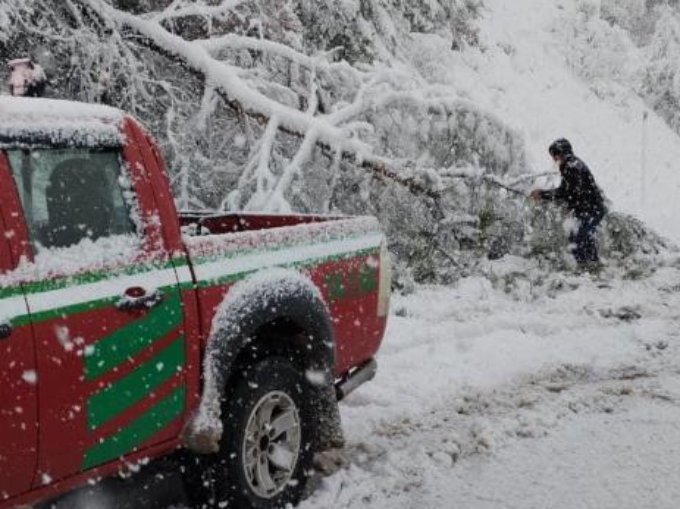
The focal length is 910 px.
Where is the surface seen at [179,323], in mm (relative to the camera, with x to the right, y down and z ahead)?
(-685, 298, 3953)

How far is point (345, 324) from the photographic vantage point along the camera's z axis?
16.5 feet

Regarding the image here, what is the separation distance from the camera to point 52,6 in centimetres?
922

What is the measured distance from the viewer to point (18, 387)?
3.21 m

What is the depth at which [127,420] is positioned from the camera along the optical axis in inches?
146

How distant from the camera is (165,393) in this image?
3.88 metres

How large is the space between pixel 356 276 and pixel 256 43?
17.9 ft

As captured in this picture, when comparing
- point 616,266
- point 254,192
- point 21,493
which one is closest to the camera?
point 21,493

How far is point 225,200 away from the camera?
9.64m

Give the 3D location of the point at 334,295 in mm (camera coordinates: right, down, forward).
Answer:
(-27, 224, 4920)

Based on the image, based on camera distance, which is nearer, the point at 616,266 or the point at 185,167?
the point at 185,167

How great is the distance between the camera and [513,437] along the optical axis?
5.59 meters

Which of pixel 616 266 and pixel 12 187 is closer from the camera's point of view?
pixel 12 187

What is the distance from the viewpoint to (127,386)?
3683mm

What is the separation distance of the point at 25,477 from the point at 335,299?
6.70 ft

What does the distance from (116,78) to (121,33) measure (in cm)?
48

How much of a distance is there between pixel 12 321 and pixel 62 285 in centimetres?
28

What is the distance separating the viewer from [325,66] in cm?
1060

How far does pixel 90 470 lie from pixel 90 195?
1.10 m

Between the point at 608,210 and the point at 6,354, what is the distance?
33.4 feet

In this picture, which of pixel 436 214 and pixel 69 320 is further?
pixel 436 214

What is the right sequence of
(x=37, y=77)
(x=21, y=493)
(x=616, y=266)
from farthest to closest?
(x=616, y=266)
(x=37, y=77)
(x=21, y=493)

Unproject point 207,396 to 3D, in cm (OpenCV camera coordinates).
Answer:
(-58, 63, 404)
